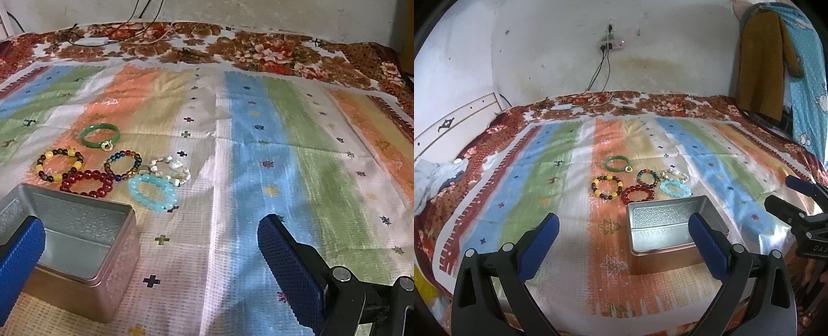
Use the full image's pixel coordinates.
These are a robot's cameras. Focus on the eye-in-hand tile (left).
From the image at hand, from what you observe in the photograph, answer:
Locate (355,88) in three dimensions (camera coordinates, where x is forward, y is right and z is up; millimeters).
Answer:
(858, 571, 277)

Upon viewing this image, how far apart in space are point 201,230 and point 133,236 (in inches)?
3.63

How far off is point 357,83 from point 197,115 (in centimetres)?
72.0

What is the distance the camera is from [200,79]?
719 mm

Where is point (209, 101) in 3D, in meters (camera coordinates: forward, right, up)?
(0.603, 0.009, 0.151)

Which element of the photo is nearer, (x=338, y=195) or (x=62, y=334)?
(x=62, y=334)

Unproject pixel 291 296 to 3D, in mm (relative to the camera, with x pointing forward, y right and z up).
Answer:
(87, 33, -46)

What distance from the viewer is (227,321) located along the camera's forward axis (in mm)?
224

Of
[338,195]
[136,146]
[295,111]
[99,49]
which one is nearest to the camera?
[338,195]

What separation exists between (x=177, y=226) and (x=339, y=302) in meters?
0.263

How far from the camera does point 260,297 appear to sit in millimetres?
249

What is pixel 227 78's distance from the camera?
2.486 ft

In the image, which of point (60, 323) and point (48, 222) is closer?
point (60, 323)

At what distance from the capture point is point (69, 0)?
97.7 cm

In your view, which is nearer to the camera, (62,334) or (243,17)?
(62,334)

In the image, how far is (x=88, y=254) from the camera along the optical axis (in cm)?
26.0

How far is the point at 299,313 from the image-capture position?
7.9 centimetres

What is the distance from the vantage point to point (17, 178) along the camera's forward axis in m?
0.337

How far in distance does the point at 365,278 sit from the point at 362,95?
741 millimetres

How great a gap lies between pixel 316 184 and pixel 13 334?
44.4 cm

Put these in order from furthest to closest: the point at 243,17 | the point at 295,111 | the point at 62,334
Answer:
1. the point at 243,17
2. the point at 295,111
3. the point at 62,334

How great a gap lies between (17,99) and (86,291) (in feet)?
2.072

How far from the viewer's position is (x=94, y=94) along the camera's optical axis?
1.981ft
